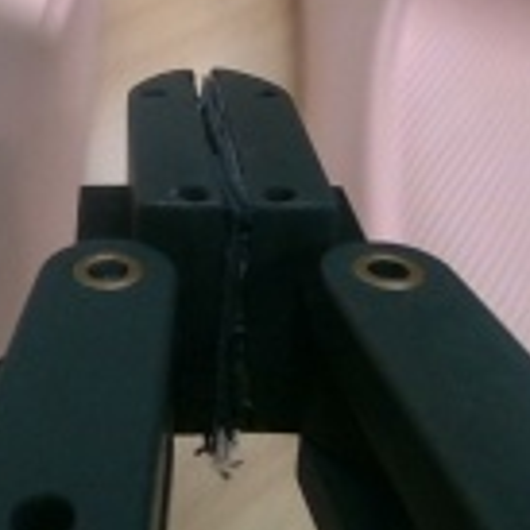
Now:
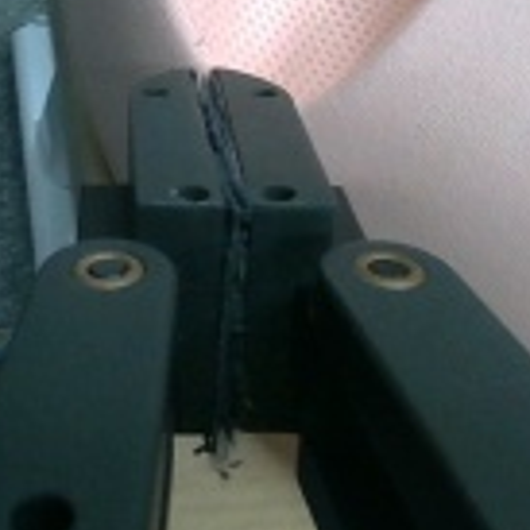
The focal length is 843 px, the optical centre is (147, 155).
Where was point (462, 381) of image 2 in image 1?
on the gripper
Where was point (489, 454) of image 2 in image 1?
on the gripper
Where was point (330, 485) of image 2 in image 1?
on the gripper
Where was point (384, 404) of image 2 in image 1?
on the gripper
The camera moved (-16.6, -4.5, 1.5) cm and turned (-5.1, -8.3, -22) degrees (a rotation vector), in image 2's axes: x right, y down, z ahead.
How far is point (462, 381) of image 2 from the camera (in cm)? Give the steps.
Same point in image 1: it moves with the camera, so can't triangulate
Depth ≈ 6.1 cm
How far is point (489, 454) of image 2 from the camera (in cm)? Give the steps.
Same point in image 1: it moves with the camera, so can't triangulate
Depth ≈ 5.4 cm
